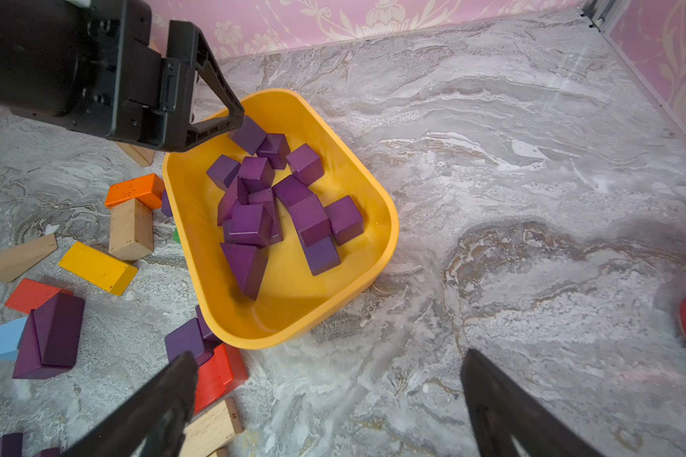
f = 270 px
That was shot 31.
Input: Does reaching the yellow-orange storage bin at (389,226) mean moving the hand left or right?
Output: Right
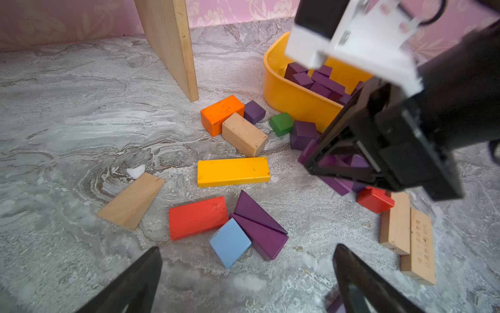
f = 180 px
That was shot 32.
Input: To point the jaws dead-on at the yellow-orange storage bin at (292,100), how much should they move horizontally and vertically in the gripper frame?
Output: 6.7 cm to the right; 3.5 cm up
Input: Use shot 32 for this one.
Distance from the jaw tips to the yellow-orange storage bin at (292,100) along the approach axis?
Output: 20.6 cm
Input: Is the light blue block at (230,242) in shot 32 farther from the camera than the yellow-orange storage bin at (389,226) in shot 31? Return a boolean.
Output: False
